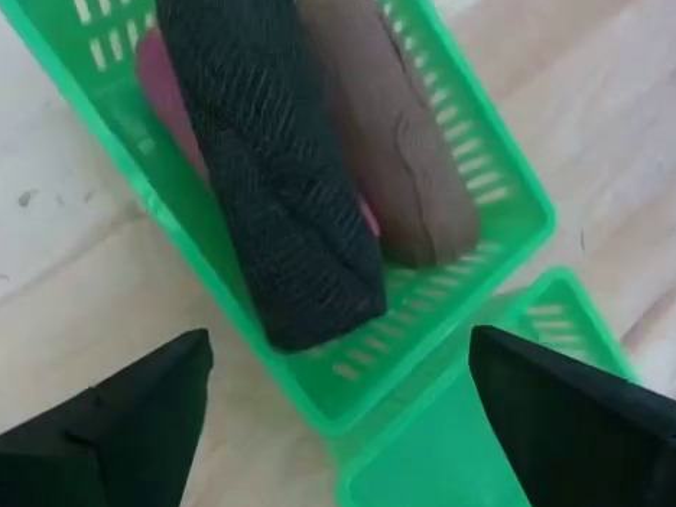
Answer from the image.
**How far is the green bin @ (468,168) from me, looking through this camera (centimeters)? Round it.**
The depth is 18 centimeters.

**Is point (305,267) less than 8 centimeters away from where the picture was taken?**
No

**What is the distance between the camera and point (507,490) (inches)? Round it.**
I'd say 9 inches.

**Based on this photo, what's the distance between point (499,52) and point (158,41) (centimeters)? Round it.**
Around 17 centimeters.

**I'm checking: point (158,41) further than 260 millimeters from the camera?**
No

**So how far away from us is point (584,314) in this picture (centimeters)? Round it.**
Somewhere near 18 centimeters.

